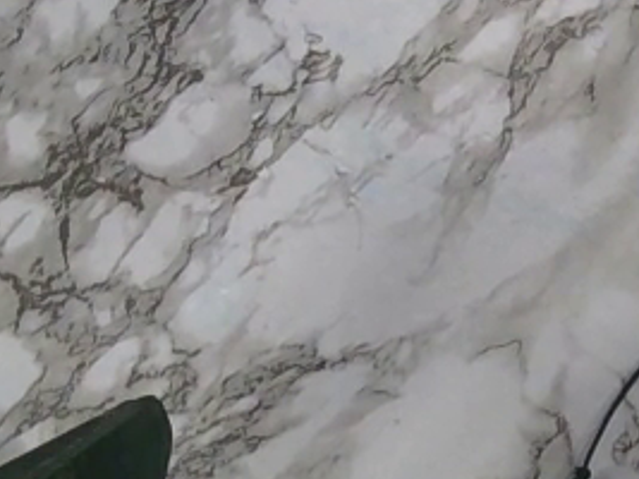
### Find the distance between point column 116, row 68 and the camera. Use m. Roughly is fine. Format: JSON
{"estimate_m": 0.30}

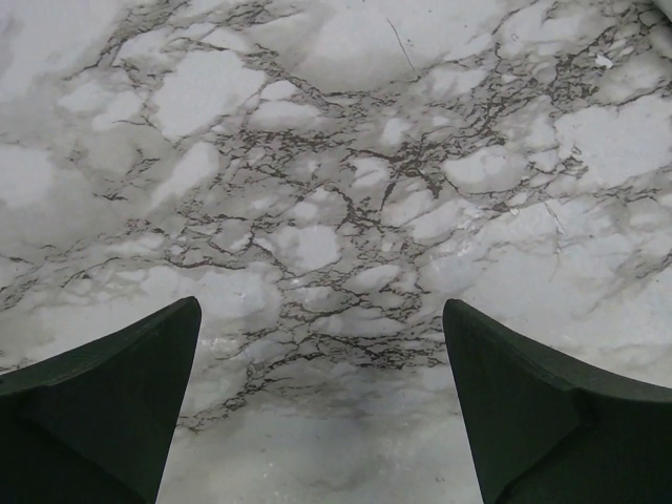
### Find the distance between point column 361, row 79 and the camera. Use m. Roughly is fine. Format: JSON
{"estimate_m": 0.21}

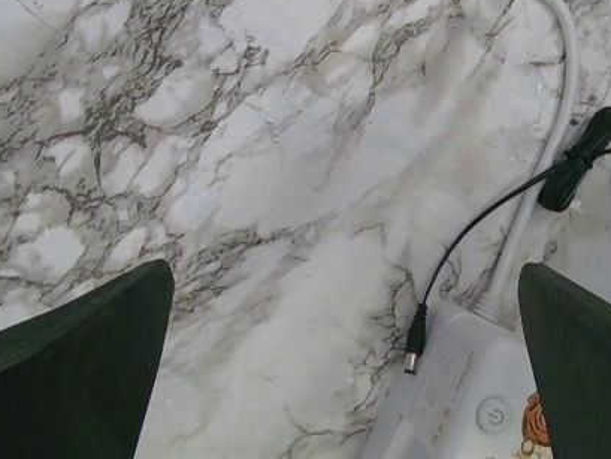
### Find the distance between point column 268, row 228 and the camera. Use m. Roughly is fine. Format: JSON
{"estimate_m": 0.29}

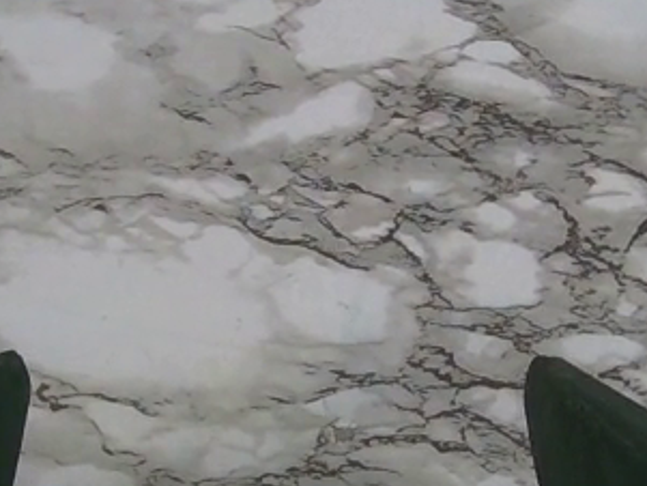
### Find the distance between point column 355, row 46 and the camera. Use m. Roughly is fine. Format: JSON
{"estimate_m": 0.27}

